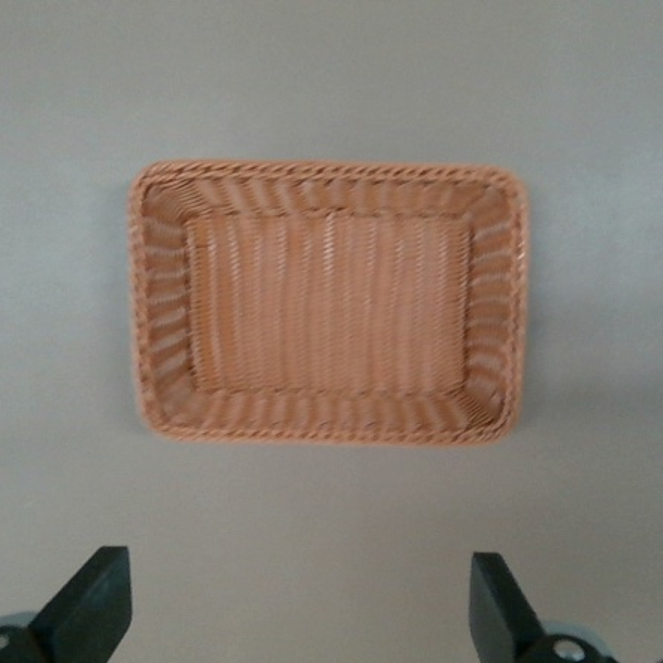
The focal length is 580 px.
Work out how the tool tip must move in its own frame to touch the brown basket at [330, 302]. Right 0.3 cm / up 8.7 cm / forward 41.1 cm.
